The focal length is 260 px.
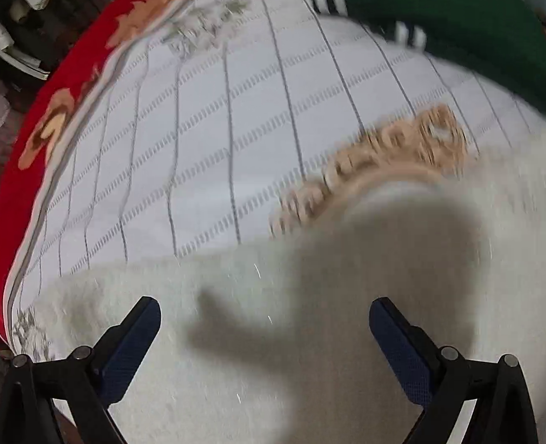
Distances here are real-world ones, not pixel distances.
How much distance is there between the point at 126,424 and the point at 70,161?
31.9cm

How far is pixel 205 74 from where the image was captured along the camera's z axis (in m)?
0.228

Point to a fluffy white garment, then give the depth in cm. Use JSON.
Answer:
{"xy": [244, 316], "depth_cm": 16.9}

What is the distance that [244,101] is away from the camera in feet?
0.680

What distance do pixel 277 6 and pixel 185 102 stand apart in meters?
0.185

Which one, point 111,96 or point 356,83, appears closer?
point 356,83

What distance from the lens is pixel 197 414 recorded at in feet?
0.505

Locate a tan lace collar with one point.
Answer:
[386,149]

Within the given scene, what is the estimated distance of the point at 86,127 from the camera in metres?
0.254

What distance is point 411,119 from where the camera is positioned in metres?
0.175

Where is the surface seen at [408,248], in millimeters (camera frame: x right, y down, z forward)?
(95, 18, 159)

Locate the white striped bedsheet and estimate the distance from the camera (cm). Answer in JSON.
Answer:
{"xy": [219, 107], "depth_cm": 21.2}

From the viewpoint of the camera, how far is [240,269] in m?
0.177

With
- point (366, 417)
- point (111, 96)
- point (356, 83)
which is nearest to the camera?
point (366, 417)

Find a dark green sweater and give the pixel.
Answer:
[461, 20]

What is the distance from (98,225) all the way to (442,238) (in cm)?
30.0

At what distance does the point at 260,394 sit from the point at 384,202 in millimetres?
163

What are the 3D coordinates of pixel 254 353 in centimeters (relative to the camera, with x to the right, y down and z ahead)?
(-1.2, 9.2, 16.2)

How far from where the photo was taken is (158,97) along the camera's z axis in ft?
0.769

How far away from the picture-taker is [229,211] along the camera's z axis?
0.186m

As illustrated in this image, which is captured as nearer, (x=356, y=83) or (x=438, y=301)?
(x=438, y=301)

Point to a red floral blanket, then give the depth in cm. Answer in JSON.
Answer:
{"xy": [65, 99], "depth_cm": 28.0}
